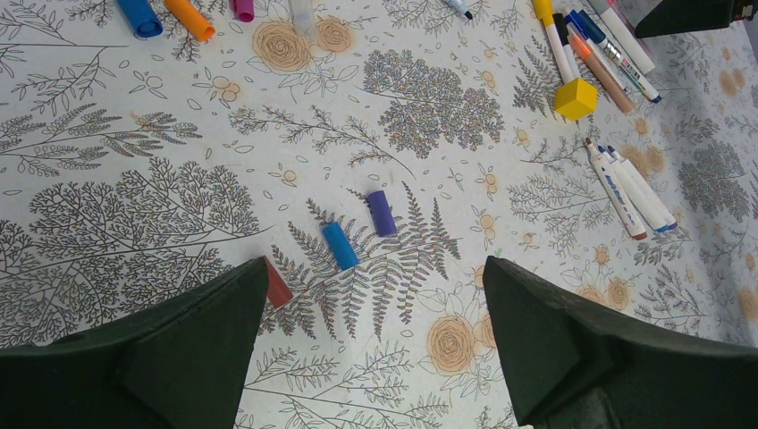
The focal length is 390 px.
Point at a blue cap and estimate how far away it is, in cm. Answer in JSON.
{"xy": [332, 232], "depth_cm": 24.3}
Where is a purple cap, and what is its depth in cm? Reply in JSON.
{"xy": [377, 198], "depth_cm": 26.2}
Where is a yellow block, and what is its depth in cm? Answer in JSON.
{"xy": [577, 93], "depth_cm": 34.6}
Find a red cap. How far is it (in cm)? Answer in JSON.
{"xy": [280, 294], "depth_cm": 22.5}
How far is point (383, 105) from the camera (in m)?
0.29
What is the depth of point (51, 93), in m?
0.20
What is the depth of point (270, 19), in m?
0.26
